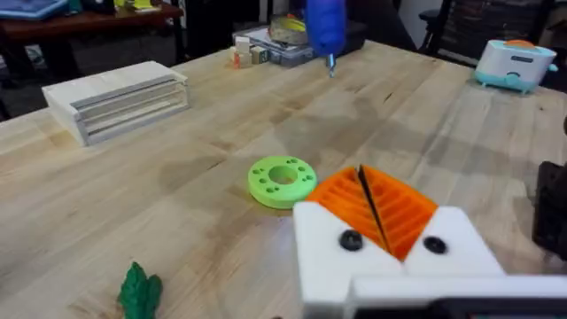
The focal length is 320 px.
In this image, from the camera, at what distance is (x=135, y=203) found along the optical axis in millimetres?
381

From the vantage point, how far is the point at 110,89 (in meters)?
0.486

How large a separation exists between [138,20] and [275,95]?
3.393ft

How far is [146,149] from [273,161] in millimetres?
188

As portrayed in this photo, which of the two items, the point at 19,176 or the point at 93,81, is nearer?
the point at 19,176

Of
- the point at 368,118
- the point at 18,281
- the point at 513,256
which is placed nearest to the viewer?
the point at 18,281

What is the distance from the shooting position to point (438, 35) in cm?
178.7

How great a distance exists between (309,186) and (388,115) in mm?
286

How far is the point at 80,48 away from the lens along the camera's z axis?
117.43 inches

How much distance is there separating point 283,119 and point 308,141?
76mm

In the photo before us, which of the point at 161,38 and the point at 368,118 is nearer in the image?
the point at 368,118

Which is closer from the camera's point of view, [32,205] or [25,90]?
[32,205]

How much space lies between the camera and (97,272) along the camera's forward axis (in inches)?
12.10

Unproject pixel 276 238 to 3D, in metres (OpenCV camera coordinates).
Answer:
(-0.005, 0.084, 0.355)

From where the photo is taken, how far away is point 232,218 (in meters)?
0.373

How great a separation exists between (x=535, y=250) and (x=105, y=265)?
0.466m

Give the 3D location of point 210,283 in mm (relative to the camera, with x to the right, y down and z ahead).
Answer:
(-67, 115, 308)

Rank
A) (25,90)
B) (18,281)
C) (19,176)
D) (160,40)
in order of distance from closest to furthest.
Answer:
(18,281), (19,176), (25,90), (160,40)

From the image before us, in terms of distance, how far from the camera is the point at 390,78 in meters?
0.745

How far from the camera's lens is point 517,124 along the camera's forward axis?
0.609 m

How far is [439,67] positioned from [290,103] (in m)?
0.461

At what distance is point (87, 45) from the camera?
9.966 feet

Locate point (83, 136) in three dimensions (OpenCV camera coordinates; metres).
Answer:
(-0.276, -0.037, 0.451)
